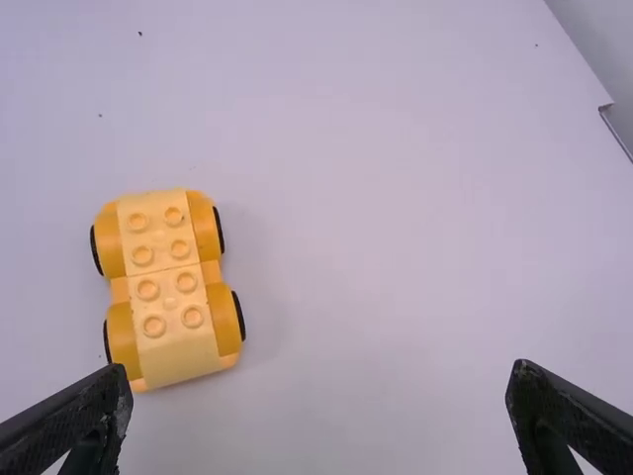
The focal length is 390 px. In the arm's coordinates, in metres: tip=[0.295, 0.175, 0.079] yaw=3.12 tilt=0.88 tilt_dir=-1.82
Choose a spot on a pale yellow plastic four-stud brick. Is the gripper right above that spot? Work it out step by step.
Pale yellow plastic four-stud brick: pixel (174, 322)
Where the gripper would land: (262, 395)
Offset right in the image ≈ -0.044 m
Offset up in the image ≈ 0.029 m
Image right, in the arm's axes = (cos(yaw), sin(yaw)) = (cos(3.12), sin(3.12)) = (-1.000, 0.022)
Image up, in the arm's axes = (-sin(yaw), cos(yaw)) = (-0.022, -1.000)
Move = offset right · image right + offset up · image up = -0.044 · (-1.000, 0.022) + 0.029 · (-0.022, -1.000) = (0.043, -0.030) m
New position = tip + move = (0.295, 0.175) + (0.043, -0.030) = (0.338, 0.145) m
Distance to move = √(0.043² + (-0.030)²) = 0.052 m
Lined up (within 0.02 m)? 0.052 ≥ 0.02, so no
